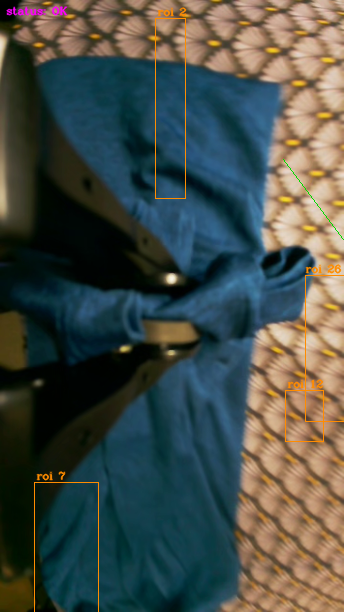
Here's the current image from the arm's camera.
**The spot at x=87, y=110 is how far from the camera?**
The distance from the camera to the spot at x=87, y=110 is 16.5 cm.

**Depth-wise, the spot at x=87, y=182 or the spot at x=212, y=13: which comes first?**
Comparing the spot at x=87, y=182 with the spot at x=212, y=13, the nearer to the camera is the spot at x=87, y=182.

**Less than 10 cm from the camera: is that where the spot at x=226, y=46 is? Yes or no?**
no

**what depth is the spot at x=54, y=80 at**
The distance between the lens and the spot at x=54, y=80 is 16.7 cm.

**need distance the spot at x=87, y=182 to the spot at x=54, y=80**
The estimated distance from the spot at x=54, y=80 to the spot at x=87, y=182 is 16.5 cm.

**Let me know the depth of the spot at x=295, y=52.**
The distance between the lens and the spot at x=295, y=52 is 17.4 cm.

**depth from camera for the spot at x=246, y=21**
As far as I can tell, the spot at x=246, y=21 is 17.1 cm from the camera.

